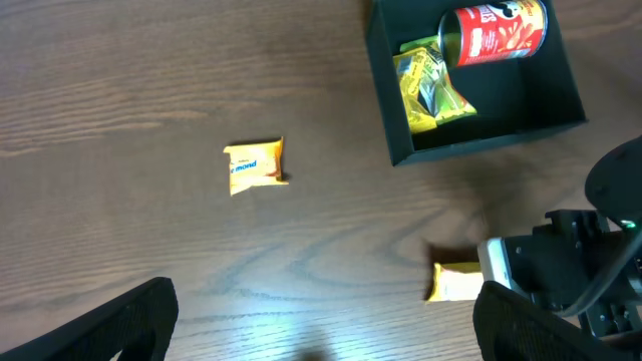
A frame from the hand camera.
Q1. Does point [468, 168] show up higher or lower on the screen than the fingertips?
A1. In the picture, point [468, 168] appears higher than the fingertips.

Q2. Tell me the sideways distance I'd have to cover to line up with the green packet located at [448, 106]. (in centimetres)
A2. About 15.1 cm right, I think.

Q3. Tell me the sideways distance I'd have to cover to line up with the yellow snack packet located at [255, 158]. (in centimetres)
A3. About 8.2 cm left, I think.

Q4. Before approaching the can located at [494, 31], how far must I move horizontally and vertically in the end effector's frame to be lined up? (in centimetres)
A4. You'd move 19.4 cm right and 6.3 cm up.

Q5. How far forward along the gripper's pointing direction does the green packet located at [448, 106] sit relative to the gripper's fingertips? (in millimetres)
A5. 321 mm or so.

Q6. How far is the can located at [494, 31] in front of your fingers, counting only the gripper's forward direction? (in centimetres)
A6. About 33.5 cm along the axis.

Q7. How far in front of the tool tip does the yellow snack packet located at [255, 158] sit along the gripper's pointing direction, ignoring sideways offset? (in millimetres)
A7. About 293 mm, forward only.

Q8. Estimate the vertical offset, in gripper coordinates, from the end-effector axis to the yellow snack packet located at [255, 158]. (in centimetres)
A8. Move 7.7 cm down.

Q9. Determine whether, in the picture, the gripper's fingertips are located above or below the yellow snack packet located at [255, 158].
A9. In the picture, the gripper's fingertips are below the yellow snack packet located at [255, 158].

